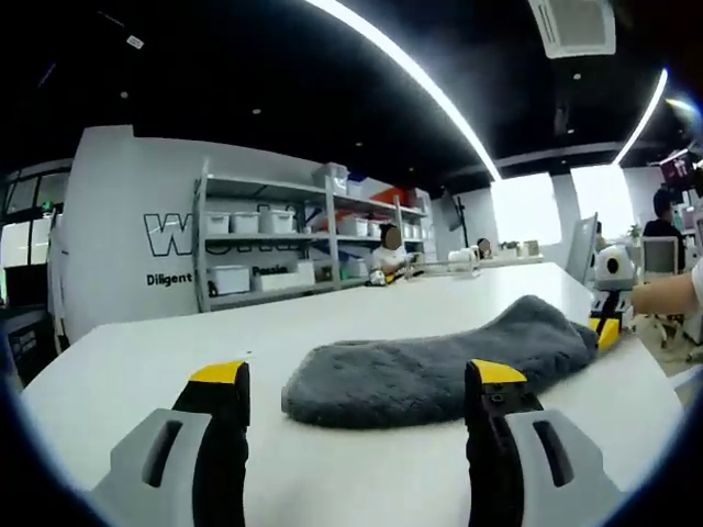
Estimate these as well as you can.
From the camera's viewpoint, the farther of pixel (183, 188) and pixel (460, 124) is pixel (460, 124).
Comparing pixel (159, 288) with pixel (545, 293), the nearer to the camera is pixel (545, 293).
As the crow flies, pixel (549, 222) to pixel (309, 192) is 17.3 feet.
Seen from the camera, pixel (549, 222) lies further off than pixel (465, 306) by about 11.3 feet.
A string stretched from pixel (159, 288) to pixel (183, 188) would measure 3.7 feet.
